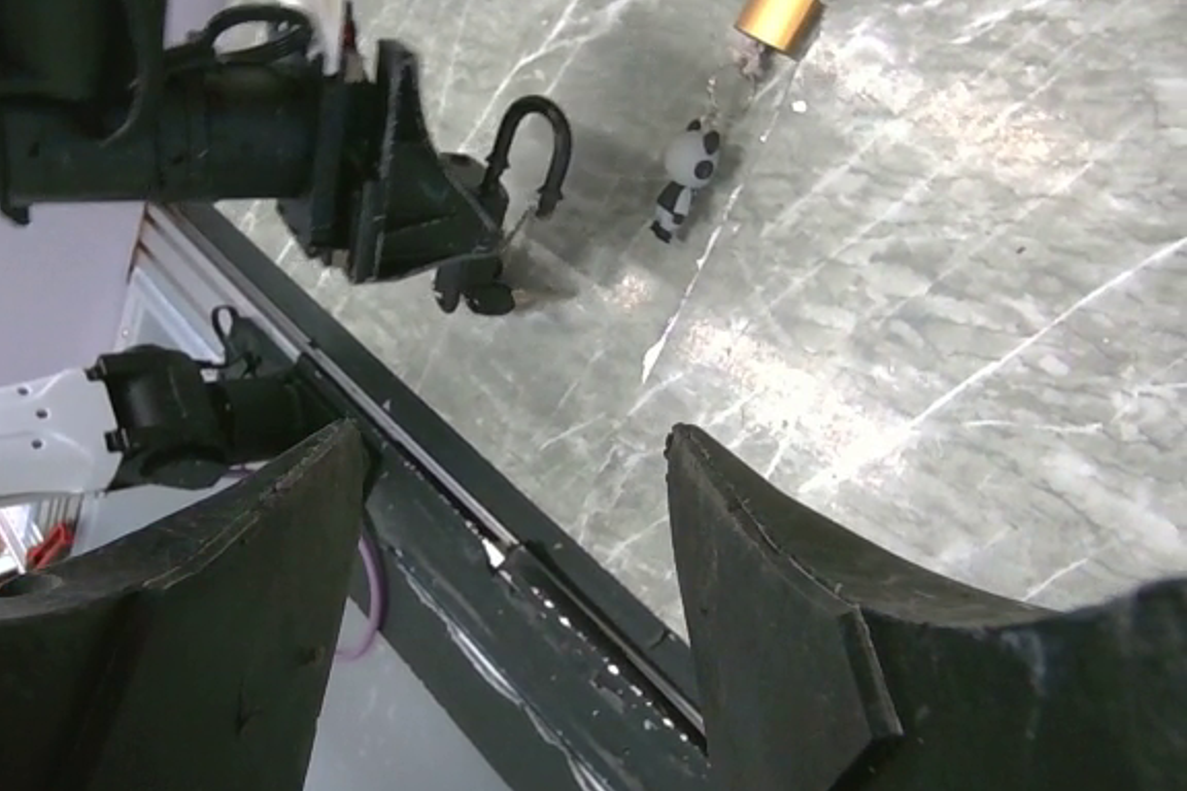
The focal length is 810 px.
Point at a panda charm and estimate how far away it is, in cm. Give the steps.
Position in the image: (695, 151)
Endpoints: (654, 233), (707, 126)
Size in the image = √((707 − 654)² + (233 − 126)²) = 119 px
Physical size ≈ 5.7 cm
Distance = focal length × physical size ÷ size in the image = 810 × 5.7 ÷ 119 = 38.8 cm
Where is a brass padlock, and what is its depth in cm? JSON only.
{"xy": [782, 13], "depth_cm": 35.7}
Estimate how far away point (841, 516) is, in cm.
35.8
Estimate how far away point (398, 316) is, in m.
0.54
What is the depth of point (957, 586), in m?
0.08
